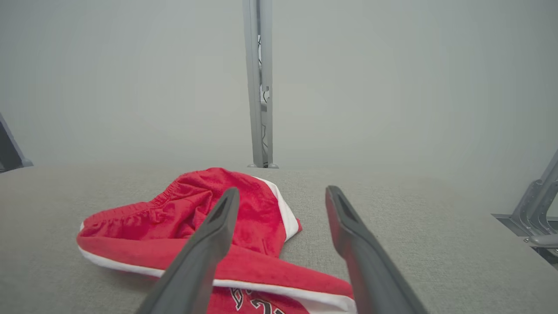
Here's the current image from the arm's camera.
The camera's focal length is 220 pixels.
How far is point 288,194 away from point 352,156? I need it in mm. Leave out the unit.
445
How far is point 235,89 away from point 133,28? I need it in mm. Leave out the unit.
329
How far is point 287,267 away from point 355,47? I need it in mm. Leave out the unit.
625
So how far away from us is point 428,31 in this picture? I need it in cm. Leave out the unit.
54.9
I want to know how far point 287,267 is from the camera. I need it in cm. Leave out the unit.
17.0
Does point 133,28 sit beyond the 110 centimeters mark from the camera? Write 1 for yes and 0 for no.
0
